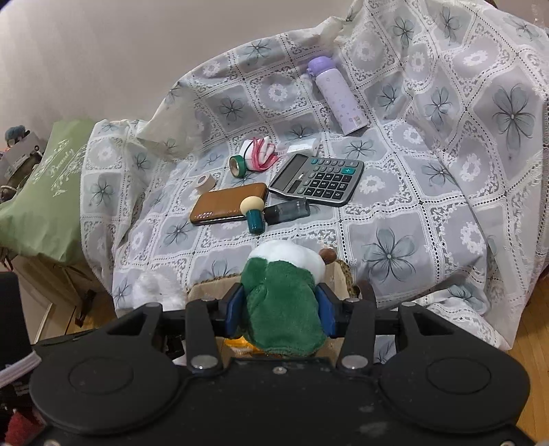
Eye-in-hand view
Q1. How far away does the surface at (306,47) sit from the point where this was shot? Round it.
A1. 0.48m.

Q2. What's the distance from my viewpoint to the surface at (96,175)? Round it.
A2. 0.51m.

Q3. What depth does the camera see the surface at (201,232) at? Round it.
A3. 0.46m.

